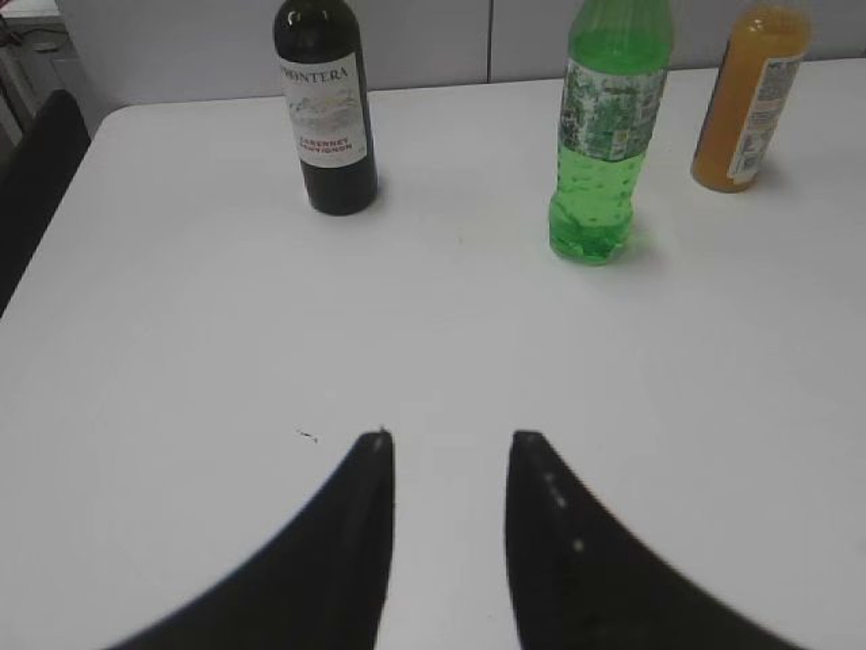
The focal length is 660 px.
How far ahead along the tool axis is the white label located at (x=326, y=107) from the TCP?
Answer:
Approximately 0.403 m.
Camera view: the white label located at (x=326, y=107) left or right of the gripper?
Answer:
From what I can see, left.
